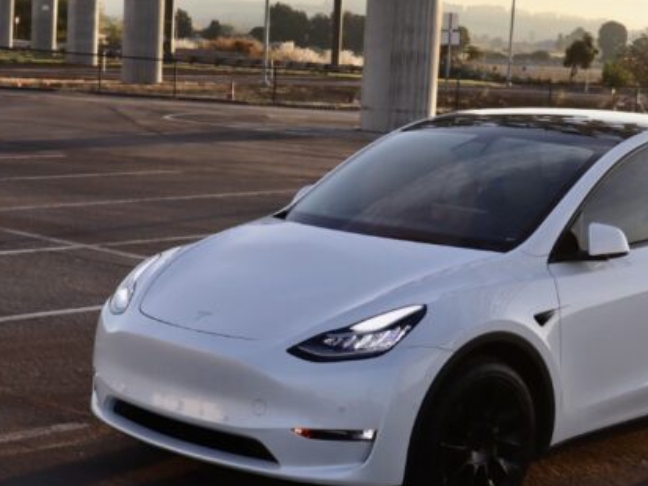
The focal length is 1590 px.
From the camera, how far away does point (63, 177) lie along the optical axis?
1986 cm

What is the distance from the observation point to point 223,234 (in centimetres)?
713

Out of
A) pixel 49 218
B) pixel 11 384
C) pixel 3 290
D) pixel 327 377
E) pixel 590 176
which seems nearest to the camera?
pixel 327 377

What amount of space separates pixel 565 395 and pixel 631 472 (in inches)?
35.4

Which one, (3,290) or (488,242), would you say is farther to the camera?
(3,290)

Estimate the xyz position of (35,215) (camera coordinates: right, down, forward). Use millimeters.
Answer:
(-2900, -276, 15935)

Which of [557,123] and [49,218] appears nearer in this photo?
[557,123]

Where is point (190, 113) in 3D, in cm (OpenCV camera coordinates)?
(-298, -289, 3544)

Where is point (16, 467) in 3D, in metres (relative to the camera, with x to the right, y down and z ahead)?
(-1.35, 0.99, 6.96)

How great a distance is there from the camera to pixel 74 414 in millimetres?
7935

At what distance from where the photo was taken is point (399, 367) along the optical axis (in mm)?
5966

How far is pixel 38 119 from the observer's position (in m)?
30.1

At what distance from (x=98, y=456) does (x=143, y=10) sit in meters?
48.3

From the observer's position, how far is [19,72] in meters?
56.8

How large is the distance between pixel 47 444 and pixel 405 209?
78.0 inches

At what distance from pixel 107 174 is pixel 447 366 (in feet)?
48.9

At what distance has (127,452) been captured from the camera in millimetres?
7306

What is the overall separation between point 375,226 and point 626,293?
1131mm

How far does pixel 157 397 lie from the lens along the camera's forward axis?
248 inches

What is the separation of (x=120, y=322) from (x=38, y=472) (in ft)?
2.77

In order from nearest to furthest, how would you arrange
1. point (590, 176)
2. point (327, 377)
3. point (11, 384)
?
point (327, 377), point (590, 176), point (11, 384)

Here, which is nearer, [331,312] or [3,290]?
[331,312]

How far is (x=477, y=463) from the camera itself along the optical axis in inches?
249
